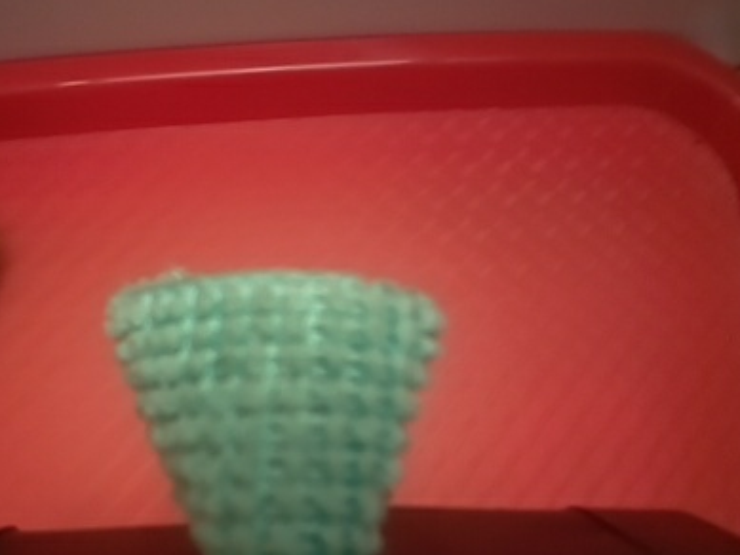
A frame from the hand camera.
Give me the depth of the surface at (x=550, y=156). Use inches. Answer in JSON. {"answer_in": 9.0}
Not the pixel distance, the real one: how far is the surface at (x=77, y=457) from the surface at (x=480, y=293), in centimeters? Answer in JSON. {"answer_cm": 13.7}
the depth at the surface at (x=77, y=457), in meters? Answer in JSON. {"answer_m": 0.174}
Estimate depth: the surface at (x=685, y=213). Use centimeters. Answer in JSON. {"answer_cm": 23.0}
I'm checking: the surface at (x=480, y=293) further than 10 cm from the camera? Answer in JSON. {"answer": true}
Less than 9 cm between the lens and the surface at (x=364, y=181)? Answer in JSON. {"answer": false}
